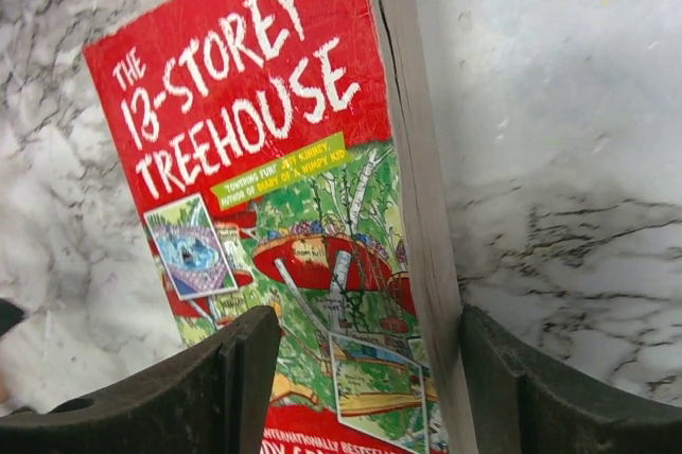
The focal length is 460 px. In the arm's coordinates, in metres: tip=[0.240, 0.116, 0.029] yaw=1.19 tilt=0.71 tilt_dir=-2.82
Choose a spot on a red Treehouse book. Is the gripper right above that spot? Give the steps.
Red Treehouse book: pixel (241, 87)
Going straight down, the gripper lands at: (367, 315)
Error right in the picture ≈ -0.039 m
Error up in the picture ≈ 0.070 m
Picture right, in the arm's axes = (cos(yaw), sin(yaw)) = (cos(1.19), sin(1.19)) = (0.372, 0.928)
Picture up, in the arm's axes = (-sin(yaw), cos(yaw)) = (-0.928, 0.372)
Move = error right · picture right + error up · picture up = -0.039 · (0.372, 0.928) + 0.070 · (-0.928, 0.372) = (-0.079, -0.010) m
Goal = tip + move = (0.240, 0.116) + (-0.079, -0.010) = (0.161, 0.106) m
Length of the move = √((-0.079)² + (-0.010)²) = 0.080 m
Lined up (within 0.02 m)? 0.080 ≥ 0.02, so no
